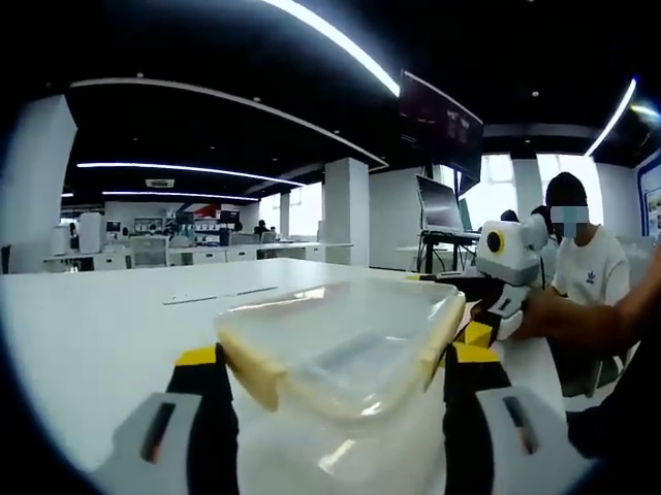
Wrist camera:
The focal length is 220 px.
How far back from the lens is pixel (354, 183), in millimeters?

4356

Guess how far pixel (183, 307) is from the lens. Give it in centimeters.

32.4

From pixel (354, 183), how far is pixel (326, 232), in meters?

1.193

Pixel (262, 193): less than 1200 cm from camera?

Yep

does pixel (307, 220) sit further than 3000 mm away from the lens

Yep

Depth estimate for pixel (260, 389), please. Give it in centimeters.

7.9

